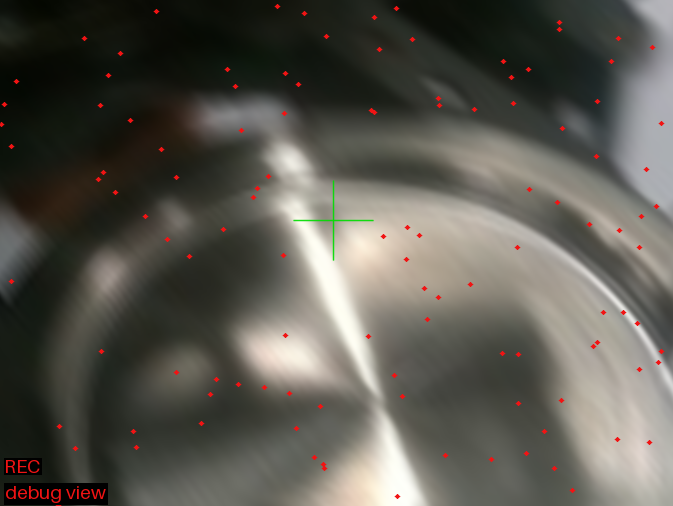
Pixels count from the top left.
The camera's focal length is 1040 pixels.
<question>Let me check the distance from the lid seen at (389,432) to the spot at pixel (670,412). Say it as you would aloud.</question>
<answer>Two centimetres.</answer>
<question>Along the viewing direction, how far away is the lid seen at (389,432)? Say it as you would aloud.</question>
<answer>Eight centimetres.</answer>
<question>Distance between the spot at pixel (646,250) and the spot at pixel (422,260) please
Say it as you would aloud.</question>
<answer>Two centimetres.</answer>
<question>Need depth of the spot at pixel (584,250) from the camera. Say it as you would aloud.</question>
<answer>Nine centimetres.</answer>
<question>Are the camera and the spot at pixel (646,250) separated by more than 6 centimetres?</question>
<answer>Yes.</answer>
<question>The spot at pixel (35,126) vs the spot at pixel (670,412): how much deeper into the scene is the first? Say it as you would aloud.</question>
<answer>Four centimetres.</answer>
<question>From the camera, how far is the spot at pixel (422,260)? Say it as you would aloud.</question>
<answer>Nine centimetres.</answer>
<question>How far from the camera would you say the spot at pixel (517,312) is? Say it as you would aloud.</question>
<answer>Eight centimetres.</answer>
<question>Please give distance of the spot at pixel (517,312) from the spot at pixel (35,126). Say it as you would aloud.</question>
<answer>Seven centimetres.</answer>
